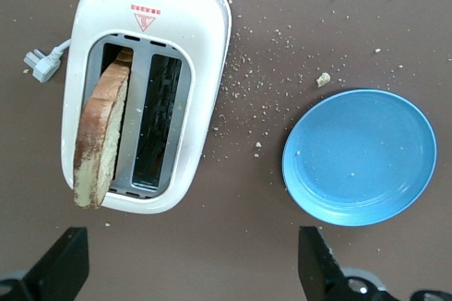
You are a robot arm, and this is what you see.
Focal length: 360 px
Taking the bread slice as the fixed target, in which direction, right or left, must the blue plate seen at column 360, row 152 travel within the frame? left
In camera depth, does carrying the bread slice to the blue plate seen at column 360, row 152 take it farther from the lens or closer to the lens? farther
